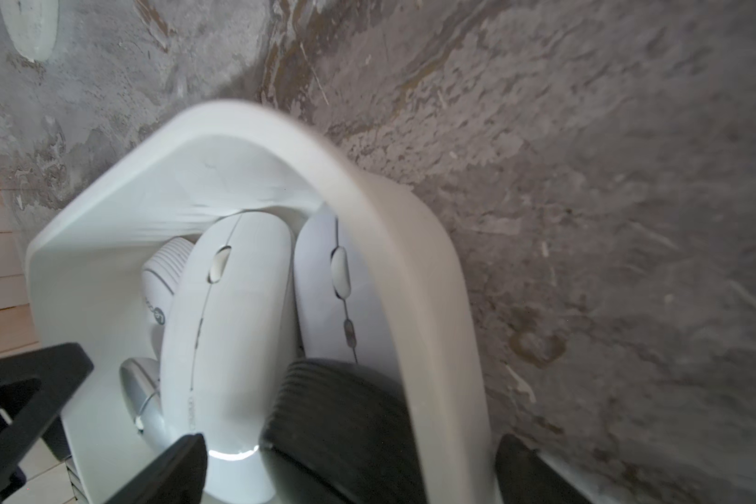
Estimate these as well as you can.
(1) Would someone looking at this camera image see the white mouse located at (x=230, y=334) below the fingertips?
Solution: No.
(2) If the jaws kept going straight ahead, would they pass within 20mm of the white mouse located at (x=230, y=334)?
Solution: no
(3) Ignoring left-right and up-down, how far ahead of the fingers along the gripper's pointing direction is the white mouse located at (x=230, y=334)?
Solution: It's 2.8cm.
